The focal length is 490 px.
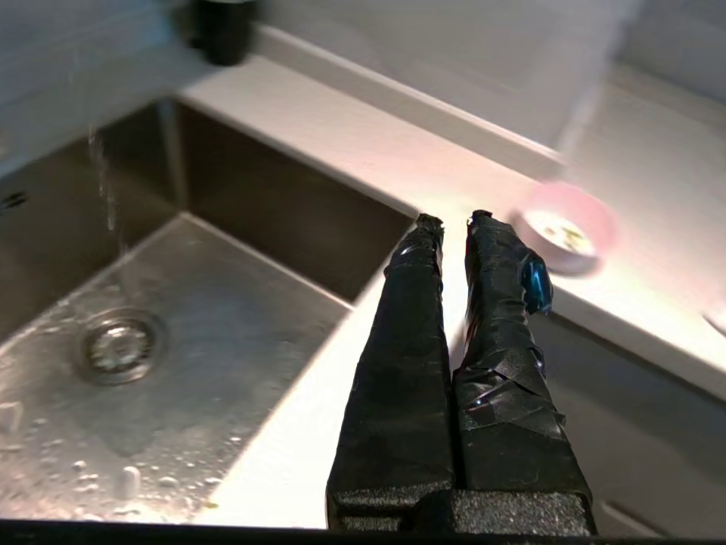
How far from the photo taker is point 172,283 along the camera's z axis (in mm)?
706

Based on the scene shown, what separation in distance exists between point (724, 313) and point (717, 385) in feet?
0.295

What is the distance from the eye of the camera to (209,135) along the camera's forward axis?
26.61 inches

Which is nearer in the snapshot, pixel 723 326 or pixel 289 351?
pixel 723 326

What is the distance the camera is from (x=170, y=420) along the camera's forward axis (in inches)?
23.08

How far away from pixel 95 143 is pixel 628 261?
0.654 meters

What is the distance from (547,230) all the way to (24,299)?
632 mm

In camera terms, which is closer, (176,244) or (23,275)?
(23,275)

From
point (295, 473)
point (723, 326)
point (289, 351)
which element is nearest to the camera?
point (295, 473)

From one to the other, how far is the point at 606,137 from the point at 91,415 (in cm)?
82.3

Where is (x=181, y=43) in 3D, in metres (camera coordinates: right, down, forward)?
(-0.262, -0.330, 0.727)

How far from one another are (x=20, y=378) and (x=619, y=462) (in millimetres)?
779

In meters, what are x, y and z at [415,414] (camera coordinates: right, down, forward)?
(0.008, 0.023, 0.077)

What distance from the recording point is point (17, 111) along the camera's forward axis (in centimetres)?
57.8

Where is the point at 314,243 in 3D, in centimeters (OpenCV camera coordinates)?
(-6.8, -4.0, 69.6)

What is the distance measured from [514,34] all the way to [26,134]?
56.1cm

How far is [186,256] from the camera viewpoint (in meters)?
0.739

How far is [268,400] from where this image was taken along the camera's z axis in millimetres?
625

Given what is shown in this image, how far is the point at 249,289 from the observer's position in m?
0.722

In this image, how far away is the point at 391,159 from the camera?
63.7 cm

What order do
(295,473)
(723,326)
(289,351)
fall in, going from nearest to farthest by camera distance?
(295,473), (723,326), (289,351)

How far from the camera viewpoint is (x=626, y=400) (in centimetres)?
59.5
